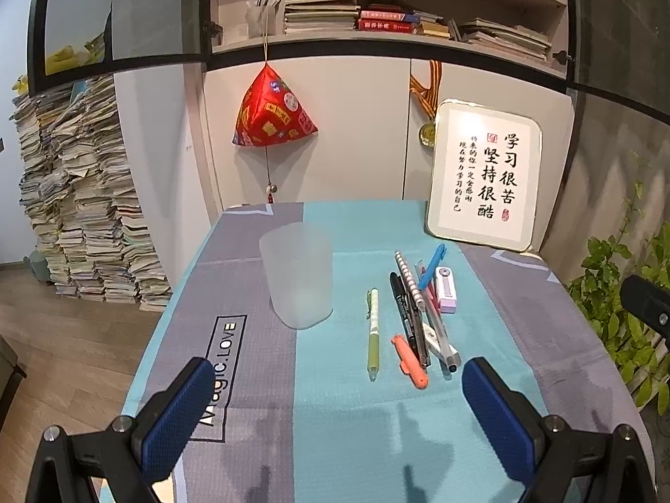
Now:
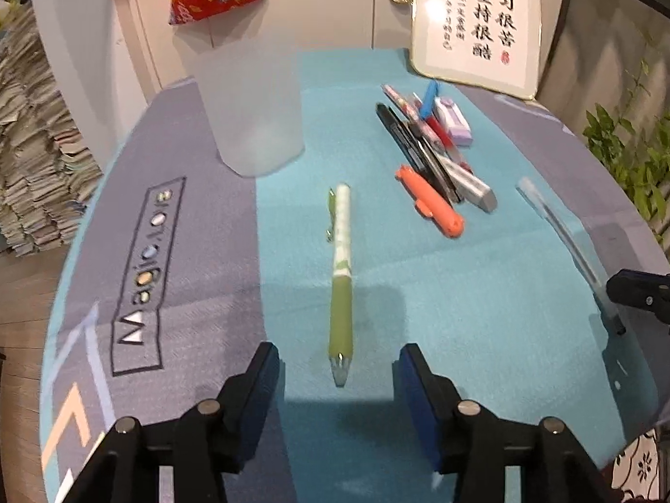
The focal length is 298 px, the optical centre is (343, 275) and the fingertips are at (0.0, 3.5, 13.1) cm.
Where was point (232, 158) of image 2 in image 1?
[281, 310]
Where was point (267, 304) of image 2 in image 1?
[296, 418]
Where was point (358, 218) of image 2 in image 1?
[361, 369]
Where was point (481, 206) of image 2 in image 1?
[446, 366]
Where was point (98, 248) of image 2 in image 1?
[176, 352]
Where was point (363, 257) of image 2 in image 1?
[360, 398]
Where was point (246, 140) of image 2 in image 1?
[292, 300]
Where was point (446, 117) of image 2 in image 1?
[440, 287]
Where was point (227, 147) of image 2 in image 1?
[278, 302]
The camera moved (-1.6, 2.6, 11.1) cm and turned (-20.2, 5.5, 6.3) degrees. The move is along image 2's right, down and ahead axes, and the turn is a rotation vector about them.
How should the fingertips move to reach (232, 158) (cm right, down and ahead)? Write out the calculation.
Match in image 1: (281, 310)
Lens distortion: too large to triangulate
Depth by eye ≈ 19.9 cm
Right of the camera ≈ -8.3 cm
Down from the camera ≈ -8.7 cm
From the fingertips = (right, down, depth) - fingertips = (-8.3, -8.7, 19.9) - (0.0, 3.5, 13.1) = (-8.3, -12.2, 6.8) cm
Between the fingers? no
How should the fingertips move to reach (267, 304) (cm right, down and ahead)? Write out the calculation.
Match in image 1: (296, 418)
Lens distortion: too large to triangulate
Depth by eye ≈ 15.5 cm
Right of the camera = (x - centre x) * depth / focal length = (267 - 343) * 15.5 / 298 = -4.0 cm
Down from the camera = (y - centre y) * depth / focal length = (304 - 275) * 15.5 / 298 = 1.5 cm
From the fingertips = (right, down, depth) - fingertips = (-4.0, 1.5, 15.5) - (0.0, 3.5, 13.1) = (-4.0, -2.0, 2.4) cm
Between the fingers? no
